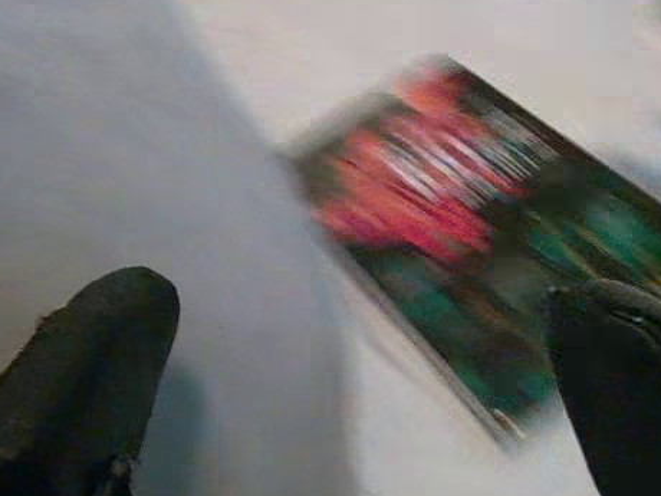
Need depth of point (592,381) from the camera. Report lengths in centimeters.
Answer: 8.6
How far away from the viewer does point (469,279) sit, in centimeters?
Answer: 29.6
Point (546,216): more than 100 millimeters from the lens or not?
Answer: yes
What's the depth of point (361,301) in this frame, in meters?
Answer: 0.300
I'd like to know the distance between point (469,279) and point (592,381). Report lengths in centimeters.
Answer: 21.3
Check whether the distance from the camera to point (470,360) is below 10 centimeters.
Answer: no
